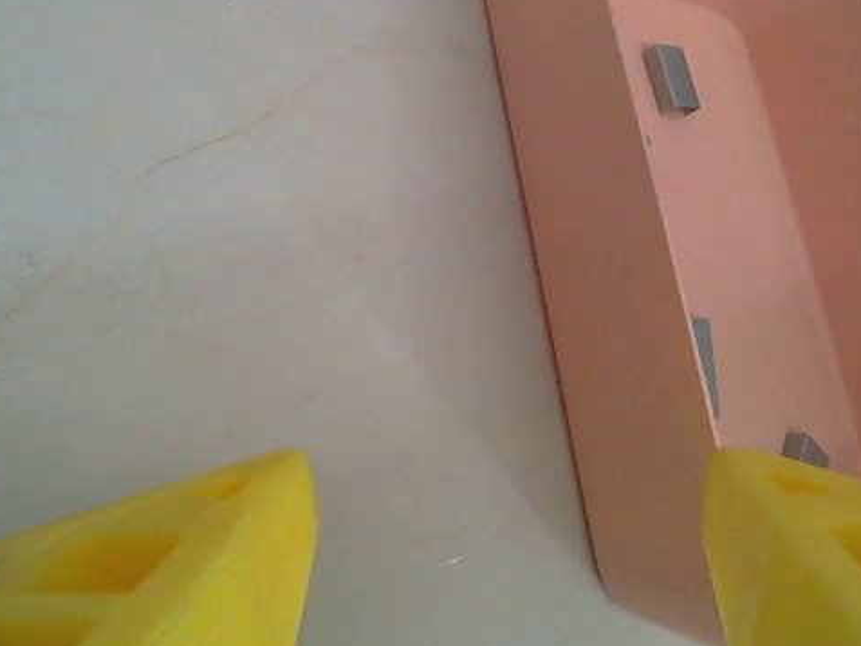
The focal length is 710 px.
would 30 cm of forward travel leave the gripper short of the small grey block at (666, 64)
Yes or no?
=> no
Fingertips to the pink tray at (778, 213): how far? Round it.
=> about 17 cm
Measure the sideways offset of the small grey block at (666, 64) from the jaws. Round it.
=> right by 5 cm
What vertical jog, in the gripper's own frame, puts the fingertips in line with the small grey block at (666, 64)? Round it.
=> up by 2 cm
